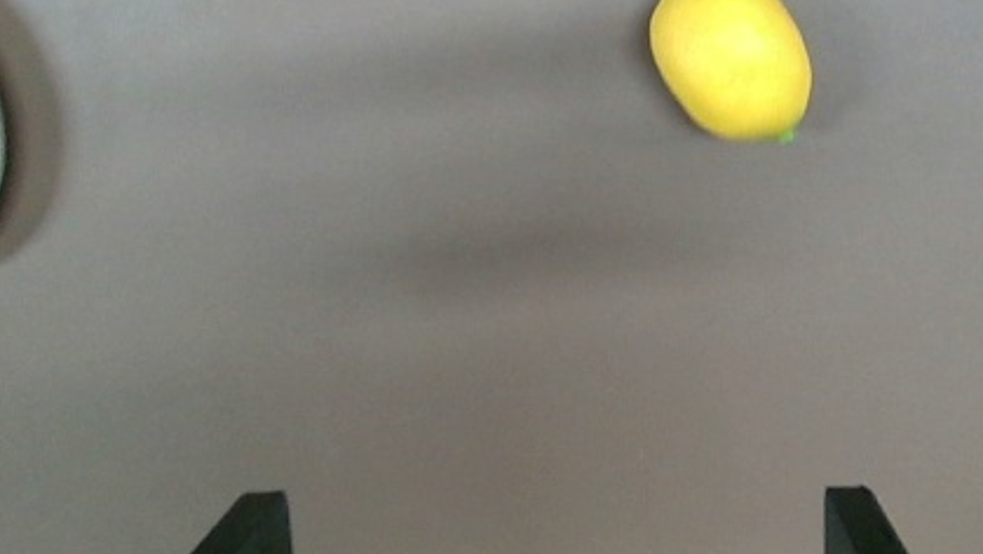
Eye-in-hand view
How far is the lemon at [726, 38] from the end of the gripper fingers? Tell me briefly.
It measures 26.9 cm.
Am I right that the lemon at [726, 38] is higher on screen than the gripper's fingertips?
Yes.
